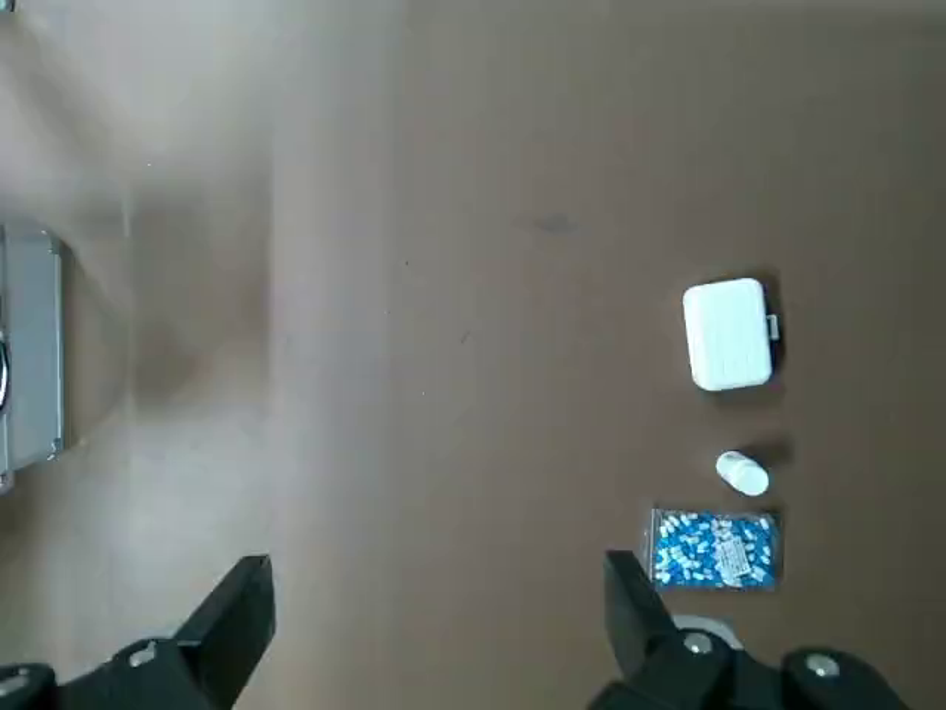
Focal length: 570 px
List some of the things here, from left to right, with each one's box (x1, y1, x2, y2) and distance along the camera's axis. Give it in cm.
- silver metal case: [0, 222, 65, 493], 59.3 cm
- blue and white pill packet: [649, 509, 780, 589], 61.9 cm
- white plastic box: [683, 278, 777, 392], 57.3 cm
- white round object: [715, 451, 769, 497], 57.2 cm

